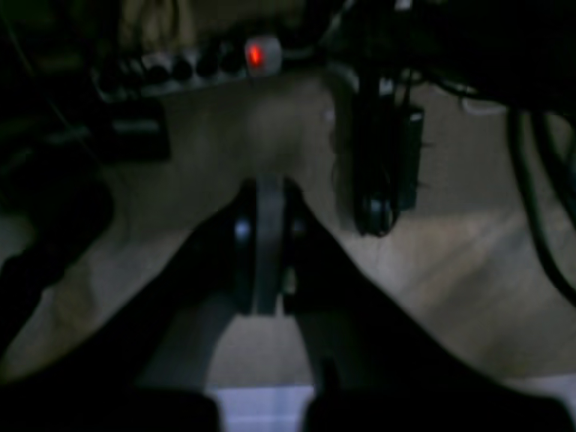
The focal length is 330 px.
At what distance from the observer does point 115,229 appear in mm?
761

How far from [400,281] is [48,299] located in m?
0.954

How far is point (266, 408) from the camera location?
0.993 m

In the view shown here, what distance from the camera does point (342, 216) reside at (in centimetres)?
77.8

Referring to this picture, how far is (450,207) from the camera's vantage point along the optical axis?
792 mm

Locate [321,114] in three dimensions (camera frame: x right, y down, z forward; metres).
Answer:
(0.064, -0.200, 0.654)

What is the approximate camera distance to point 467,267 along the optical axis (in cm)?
88.1

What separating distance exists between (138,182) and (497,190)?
0.817 meters

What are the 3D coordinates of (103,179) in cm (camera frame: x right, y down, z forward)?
(-41.4, -8.2, 70.1)

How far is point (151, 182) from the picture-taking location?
70.7cm

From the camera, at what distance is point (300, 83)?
2.043 ft

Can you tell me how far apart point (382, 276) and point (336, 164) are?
0.350 meters

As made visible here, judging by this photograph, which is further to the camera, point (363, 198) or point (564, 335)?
point (564, 335)

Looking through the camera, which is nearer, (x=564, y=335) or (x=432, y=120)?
(x=432, y=120)

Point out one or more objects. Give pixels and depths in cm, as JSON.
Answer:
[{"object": "red light", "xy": [256, 54], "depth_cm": 51.4}]

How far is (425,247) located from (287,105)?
0.495 metres

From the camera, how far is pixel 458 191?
77.2cm
